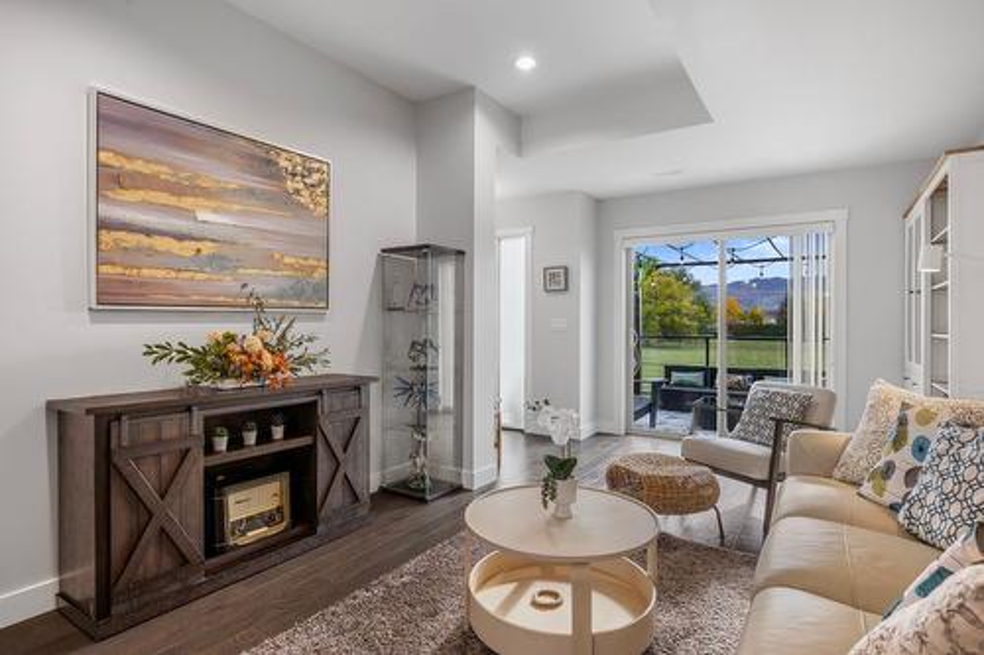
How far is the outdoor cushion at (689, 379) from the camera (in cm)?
548.8
